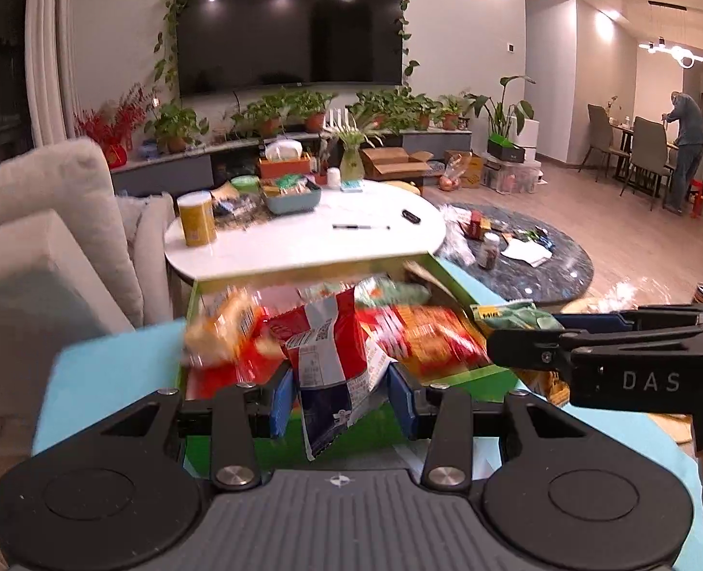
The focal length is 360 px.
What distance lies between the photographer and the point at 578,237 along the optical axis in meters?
2.074

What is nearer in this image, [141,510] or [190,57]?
[141,510]

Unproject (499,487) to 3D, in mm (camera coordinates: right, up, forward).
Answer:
(27, -37, 54)

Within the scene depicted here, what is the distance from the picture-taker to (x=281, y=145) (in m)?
1.182

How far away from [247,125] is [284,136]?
0.256 m

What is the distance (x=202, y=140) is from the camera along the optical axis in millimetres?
2068

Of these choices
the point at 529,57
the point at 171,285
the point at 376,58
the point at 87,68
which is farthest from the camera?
the point at 529,57

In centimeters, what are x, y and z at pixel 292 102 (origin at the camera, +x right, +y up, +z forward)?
(-37.9, 120.4, 214.2)

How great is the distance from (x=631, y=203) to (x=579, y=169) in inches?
43.57

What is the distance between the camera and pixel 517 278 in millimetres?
866

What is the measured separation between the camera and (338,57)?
7.117ft

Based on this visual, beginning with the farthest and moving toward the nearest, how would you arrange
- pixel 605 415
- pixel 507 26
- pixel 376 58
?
pixel 507 26 → pixel 376 58 → pixel 605 415

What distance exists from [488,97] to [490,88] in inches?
11.34

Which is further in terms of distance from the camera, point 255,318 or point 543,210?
point 543,210

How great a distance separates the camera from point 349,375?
12.8 centimetres

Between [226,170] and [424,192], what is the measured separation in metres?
1.355

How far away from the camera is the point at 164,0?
59.78 inches

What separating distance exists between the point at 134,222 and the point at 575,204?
3139mm

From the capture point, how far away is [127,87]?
5.636 feet

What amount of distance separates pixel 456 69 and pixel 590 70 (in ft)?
7.303

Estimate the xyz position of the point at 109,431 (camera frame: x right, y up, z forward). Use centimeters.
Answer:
(-5.9, -3.6, 6.8)

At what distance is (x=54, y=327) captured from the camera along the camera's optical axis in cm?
34.8

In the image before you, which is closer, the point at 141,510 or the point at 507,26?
the point at 141,510
